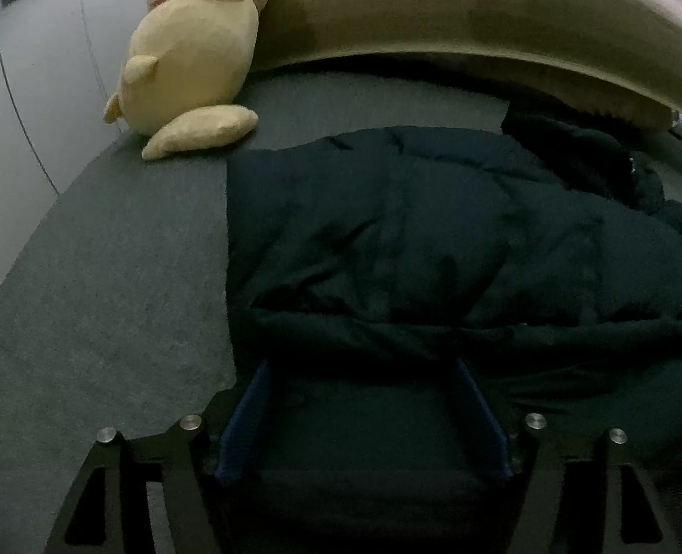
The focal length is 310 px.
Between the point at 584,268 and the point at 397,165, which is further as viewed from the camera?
the point at 397,165

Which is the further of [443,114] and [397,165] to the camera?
[443,114]

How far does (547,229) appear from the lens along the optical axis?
10.6cm

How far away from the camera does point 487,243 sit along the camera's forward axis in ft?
0.345

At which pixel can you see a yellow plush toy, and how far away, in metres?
(196, 51), 0.207 metres

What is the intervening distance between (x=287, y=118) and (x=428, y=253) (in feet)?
0.807

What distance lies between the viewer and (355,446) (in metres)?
0.093

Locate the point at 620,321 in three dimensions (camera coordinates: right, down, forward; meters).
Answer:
(0.113, 0.018, 0.087)

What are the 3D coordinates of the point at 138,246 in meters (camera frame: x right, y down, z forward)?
(-0.143, -0.021, 0.184)

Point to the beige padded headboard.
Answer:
[462,0]

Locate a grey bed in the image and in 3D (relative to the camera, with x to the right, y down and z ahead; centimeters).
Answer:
(110, 287), at (-15.4, 0.6, 16.5)

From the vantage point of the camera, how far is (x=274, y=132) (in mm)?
262

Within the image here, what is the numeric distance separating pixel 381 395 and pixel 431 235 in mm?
62

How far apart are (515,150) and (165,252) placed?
0.821ft

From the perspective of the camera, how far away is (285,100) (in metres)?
0.315

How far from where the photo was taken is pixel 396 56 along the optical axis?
37.3cm

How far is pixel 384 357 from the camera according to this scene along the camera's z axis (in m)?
0.102

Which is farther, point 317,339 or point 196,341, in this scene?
point 196,341

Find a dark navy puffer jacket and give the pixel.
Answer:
[437, 237]

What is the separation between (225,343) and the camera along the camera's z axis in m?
0.140

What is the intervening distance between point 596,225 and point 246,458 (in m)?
0.164
